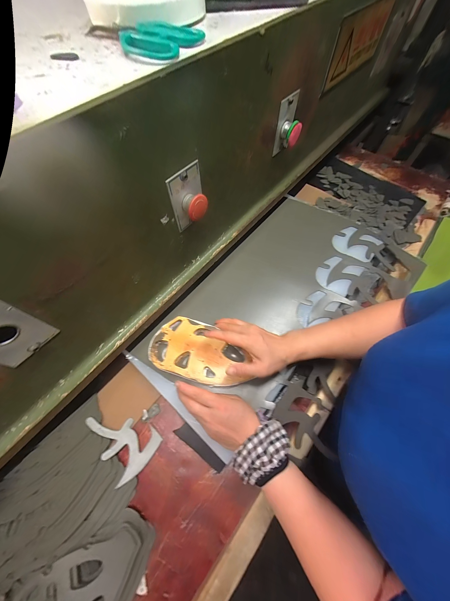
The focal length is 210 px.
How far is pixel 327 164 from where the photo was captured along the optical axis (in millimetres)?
715

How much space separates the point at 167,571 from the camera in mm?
318

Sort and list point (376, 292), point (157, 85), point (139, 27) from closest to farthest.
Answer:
point (157, 85), point (139, 27), point (376, 292)

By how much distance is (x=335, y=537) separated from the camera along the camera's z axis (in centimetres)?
25.8

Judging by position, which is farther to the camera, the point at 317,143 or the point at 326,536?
the point at 317,143

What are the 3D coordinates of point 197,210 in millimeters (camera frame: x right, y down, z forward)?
(-41, -133, 316)

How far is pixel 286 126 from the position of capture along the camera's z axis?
404 mm

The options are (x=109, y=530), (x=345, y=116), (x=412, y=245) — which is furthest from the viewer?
(x=345, y=116)

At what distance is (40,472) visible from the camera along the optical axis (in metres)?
0.34

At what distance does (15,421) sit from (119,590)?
272 millimetres

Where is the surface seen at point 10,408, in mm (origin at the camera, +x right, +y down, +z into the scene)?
(-293, 147, 292)

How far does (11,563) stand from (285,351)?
1.633 feet

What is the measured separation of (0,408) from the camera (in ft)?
0.92

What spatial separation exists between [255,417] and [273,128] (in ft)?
1.65

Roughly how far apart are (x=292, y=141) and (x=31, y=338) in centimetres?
51.8

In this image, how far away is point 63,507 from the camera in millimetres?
323

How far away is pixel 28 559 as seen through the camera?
1.017ft

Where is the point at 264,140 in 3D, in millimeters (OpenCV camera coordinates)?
(72, -292, 390)

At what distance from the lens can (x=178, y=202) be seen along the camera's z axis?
31.2 cm

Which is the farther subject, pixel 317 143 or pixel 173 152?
pixel 317 143

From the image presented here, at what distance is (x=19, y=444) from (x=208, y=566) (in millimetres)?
334

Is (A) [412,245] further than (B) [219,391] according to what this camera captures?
Yes

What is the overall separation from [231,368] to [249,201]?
35.4cm
